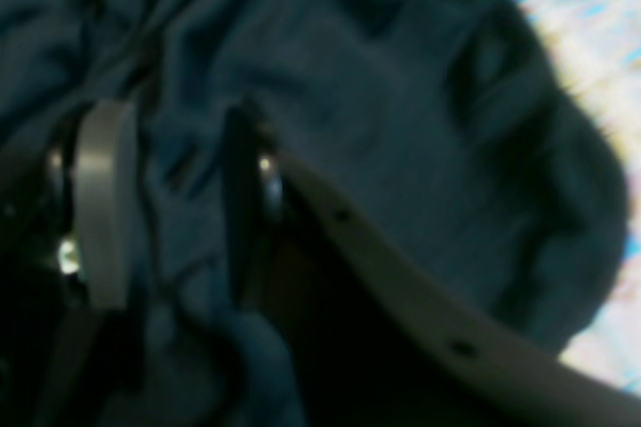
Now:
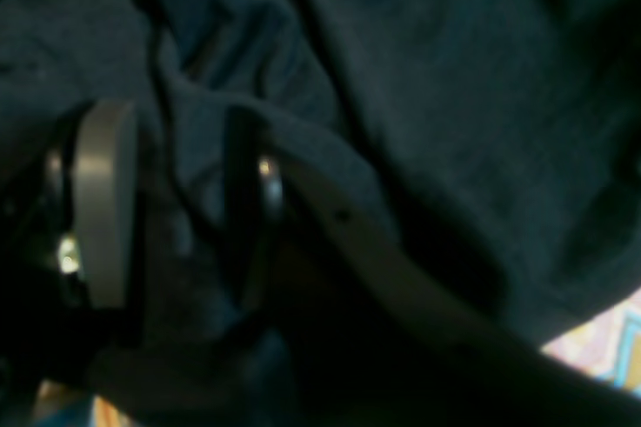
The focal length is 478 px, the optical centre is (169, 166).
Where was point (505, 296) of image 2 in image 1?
hidden
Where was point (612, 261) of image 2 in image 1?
hidden
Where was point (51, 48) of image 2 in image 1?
hidden
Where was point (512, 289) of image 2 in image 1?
hidden
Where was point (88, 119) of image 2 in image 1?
on the gripper
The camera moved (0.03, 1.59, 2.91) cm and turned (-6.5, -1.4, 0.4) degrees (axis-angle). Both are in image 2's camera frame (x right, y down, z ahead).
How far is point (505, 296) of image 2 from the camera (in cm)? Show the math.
Match in image 1: hidden, so can't triangulate
Depth ≈ 12.5 cm
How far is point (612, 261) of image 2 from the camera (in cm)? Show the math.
Match in image 1: hidden, so can't triangulate
Depth ≈ 12.7 cm
